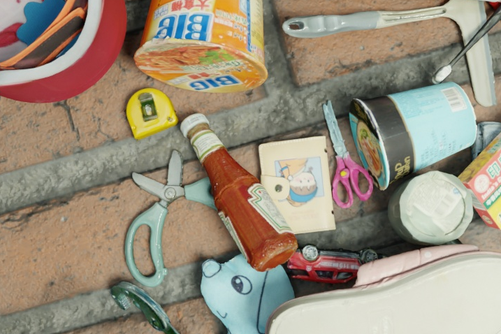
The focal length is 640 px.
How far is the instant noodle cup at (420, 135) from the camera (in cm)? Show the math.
Edge pixels: (357, 150), (467, 95)
Actual size across the line of sight ≈ 14.2 cm
Size in pixels = √((467 - 357)² + (150 - 95)²) = 123 px
Depth = focal length × actual size / size in pixels = 640 × 14.2 / 123 = 73.9 cm
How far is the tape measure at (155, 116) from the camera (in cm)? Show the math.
Edge pixels: (127, 120), (171, 102)
Actual size across the line of sight ≈ 5.8 cm
Size in pixels = √((171 - 127)² + (120 - 102)²) = 48 px
Depth = focal length × actual size / size in pixels = 640 × 5.8 / 48 = 77.3 cm
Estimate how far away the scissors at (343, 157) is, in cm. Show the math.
Edge pixels: (329, 100), (341, 208)
Actual size across the line of sight ≈ 13.0 cm
Size in pixels = √((341 - 329)² + (208 - 100)²) = 109 px
Depth = focal length × actual size / size in pixels = 640 × 13.0 / 109 = 76.3 cm
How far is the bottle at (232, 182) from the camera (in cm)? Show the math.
Edge pixels: (188, 116), (281, 264)
Actual size across the line of sight ≈ 20.3 cm
Size in pixels = √((281 - 188)² + (264 - 116)²) = 175 px
Depth = focal length × actual size / size in pixels = 640 × 20.3 / 175 = 74.2 cm
